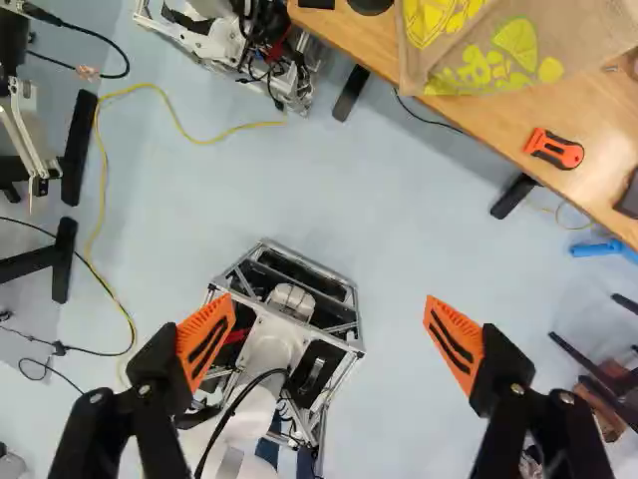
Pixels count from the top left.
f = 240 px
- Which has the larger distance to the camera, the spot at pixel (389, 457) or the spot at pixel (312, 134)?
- The spot at pixel (389, 457).
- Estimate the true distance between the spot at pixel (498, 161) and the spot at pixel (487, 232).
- Around 33.8 cm.
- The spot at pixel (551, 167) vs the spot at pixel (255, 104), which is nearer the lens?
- The spot at pixel (551, 167).
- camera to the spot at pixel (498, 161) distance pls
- Around 109.8 cm.
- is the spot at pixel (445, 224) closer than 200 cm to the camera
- Yes.
